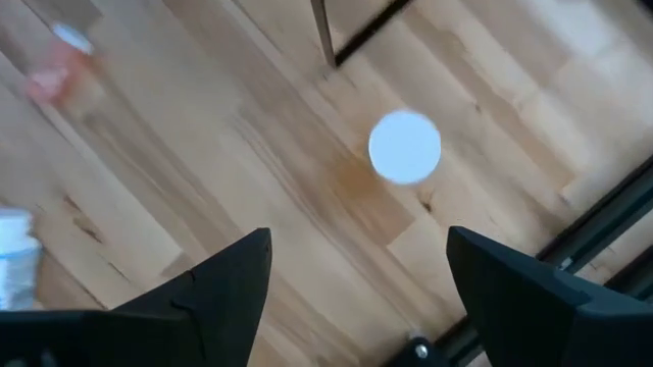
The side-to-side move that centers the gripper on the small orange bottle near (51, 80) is 26 cm left.
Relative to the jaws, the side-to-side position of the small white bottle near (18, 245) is 27 cm left.
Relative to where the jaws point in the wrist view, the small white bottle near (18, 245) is 8 cm down.
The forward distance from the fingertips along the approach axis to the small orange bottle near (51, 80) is 20 cm.
